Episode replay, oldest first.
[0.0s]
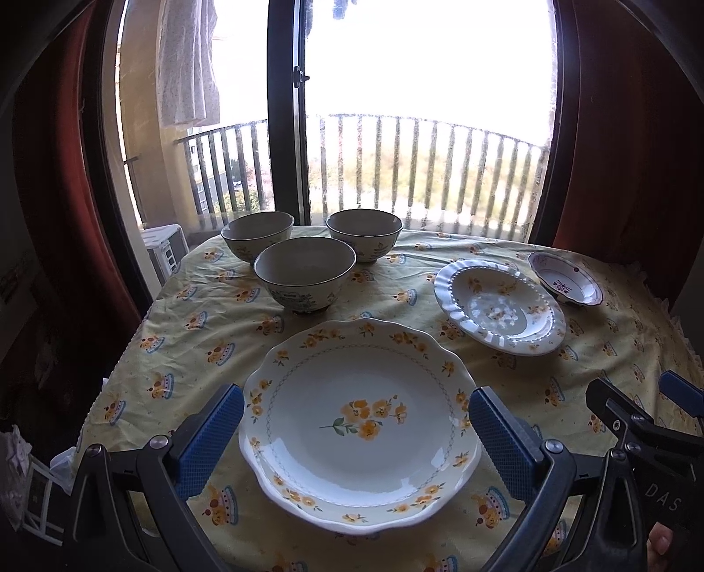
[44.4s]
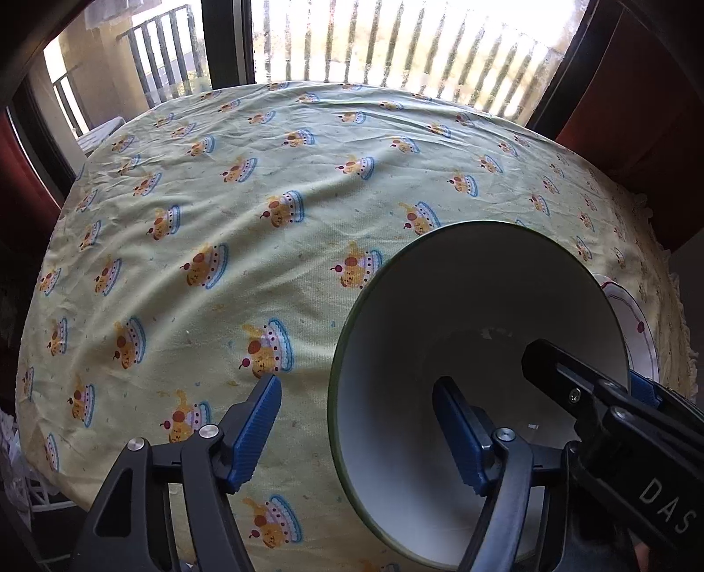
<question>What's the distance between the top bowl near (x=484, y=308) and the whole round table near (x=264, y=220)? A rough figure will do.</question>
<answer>0.17 m</answer>
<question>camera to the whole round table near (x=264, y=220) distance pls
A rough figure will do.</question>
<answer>0.19 m</answer>
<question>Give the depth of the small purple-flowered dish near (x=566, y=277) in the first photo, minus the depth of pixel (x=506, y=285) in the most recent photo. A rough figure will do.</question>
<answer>0.33 m</answer>
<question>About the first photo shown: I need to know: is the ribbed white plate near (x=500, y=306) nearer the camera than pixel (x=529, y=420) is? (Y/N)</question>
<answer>N</answer>
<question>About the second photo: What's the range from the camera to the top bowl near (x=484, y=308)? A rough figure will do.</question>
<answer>0.11 m</answer>
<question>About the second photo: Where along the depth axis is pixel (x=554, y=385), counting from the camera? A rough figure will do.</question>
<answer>0.08 m</answer>
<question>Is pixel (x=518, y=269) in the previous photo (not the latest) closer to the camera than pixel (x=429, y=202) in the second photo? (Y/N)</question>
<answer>N</answer>
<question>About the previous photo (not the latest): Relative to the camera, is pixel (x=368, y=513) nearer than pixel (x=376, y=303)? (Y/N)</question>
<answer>Y</answer>
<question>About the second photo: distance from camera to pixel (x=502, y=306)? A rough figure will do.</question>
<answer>0.11 m</answer>
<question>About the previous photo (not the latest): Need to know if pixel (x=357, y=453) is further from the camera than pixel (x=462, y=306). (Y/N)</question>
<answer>N</answer>
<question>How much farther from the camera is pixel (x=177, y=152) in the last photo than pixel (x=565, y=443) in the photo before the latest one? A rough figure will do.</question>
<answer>0.03 m</answer>
